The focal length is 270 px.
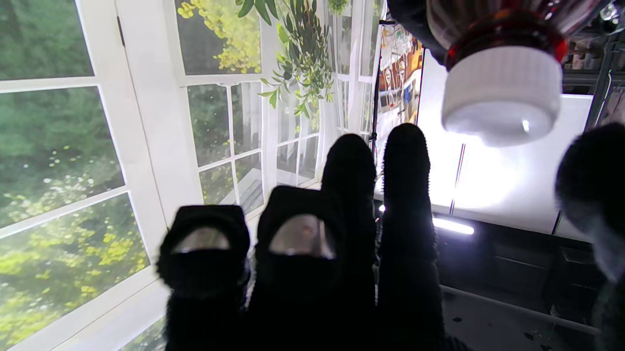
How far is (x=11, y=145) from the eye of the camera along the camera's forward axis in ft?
1.02

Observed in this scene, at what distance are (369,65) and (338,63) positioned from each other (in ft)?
0.97

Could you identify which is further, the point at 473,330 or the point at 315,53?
the point at 473,330

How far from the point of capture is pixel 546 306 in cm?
268.5

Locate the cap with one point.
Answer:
(502, 95)

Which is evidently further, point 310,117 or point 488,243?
point 488,243

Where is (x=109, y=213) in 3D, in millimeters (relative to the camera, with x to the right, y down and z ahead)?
(-339, 65, 426)

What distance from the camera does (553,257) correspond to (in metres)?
2.82

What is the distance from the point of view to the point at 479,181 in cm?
299.6

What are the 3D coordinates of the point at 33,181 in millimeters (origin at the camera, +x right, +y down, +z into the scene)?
(-368, 10, 337)

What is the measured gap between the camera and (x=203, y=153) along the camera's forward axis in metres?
0.55

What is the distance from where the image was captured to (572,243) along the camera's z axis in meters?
2.81

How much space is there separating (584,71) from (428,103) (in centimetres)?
131.8

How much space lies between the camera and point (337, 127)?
109.8 centimetres

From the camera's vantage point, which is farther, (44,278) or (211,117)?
(211,117)

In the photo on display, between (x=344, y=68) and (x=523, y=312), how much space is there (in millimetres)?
3049

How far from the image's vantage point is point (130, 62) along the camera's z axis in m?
0.39

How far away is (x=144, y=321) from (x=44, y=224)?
29.1cm
